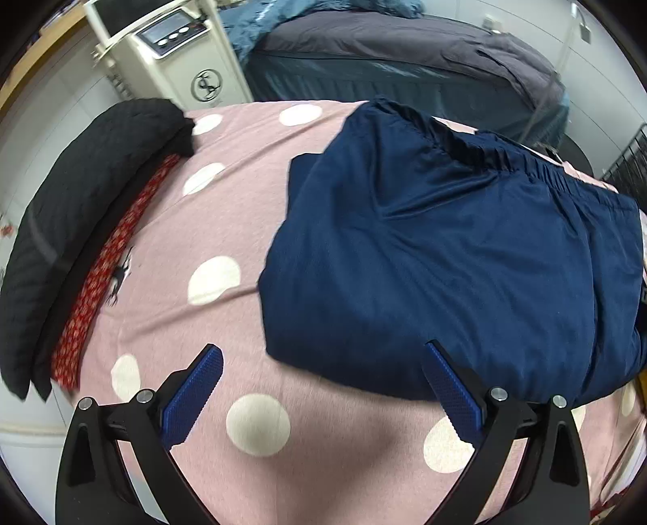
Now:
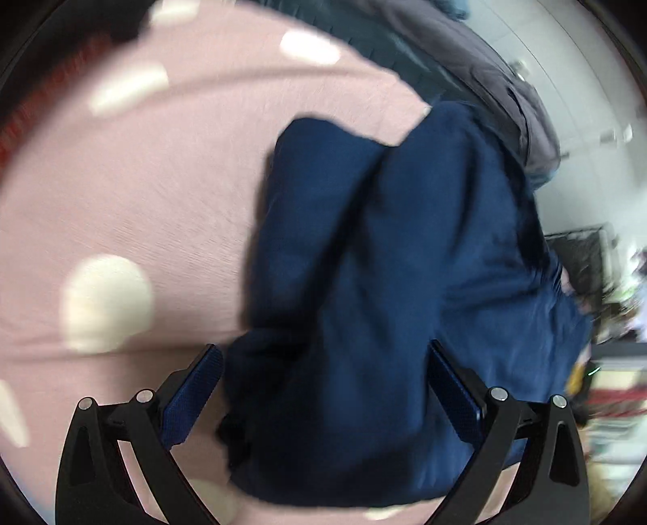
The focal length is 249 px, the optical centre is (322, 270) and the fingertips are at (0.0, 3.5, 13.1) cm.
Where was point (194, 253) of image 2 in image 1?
[260, 244]
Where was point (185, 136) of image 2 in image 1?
[242, 192]
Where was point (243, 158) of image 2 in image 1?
[277, 194]
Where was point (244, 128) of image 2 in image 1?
[274, 177]
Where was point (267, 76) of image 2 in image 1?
[279, 144]
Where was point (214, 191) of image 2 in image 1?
[265, 213]
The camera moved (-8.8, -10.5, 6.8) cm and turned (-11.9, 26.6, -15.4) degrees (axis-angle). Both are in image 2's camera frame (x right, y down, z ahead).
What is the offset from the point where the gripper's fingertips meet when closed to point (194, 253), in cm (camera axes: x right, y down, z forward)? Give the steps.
In image 1: (260, 244)
Lens distortion: large, but it has little effect on this depth
With the camera's turn undone = (260, 244) rotated by (11.9, -26.6, 15.4) degrees = (123, 134)
Disparity in y = 134 − 253 = -119 px
Pixels from centre = 134 − 270 = -136 px
Depth = (focal length × move down − pixels from centre × move ahead) ÷ disparity = (249 × (-10.5) − (-136) × 6.8) ÷ (-119) = (-2614.5 − (-924.8)) ÷ (-119) = -1689.7 ÷ (-119) = 14.2 cm
Right of the camera ≈ -8.1 cm
Down from the camera ≈ -1.1 cm
Offset = (right, down, depth) − fingertips = (-8.1, -1.1, 14.2) − (0.0, 3.5, 13.1) = (-8.1, -4.6, 1.1) cm
Would closing now pinch that exact spot? no
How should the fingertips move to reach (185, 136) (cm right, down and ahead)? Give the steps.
In image 1: (242, 192)
Lens distortion: too large to triangulate
Estimated depth ≈ 13.8 cm
Right of the camera ≈ -9.8 cm
Down from the camera ≈ -9.6 cm
Offset = (right, down, depth) − fingertips = (-9.8, -9.6, 13.8) − (0.0, 3.5, 13.1) = (-9.8, -13.1, 0.7) cm
Would closing now pinch that exact spot? no
